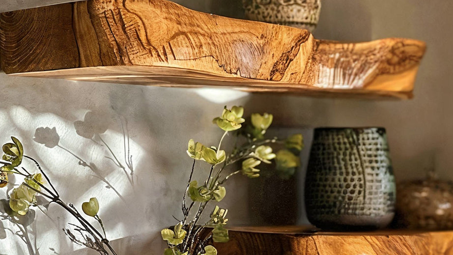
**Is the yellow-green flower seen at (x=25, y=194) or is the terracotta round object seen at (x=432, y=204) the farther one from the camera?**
the terracotta round object

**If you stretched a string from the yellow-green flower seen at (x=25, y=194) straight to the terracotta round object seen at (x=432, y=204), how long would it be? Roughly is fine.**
0.7 metres

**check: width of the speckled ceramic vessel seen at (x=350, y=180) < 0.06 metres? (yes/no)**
no

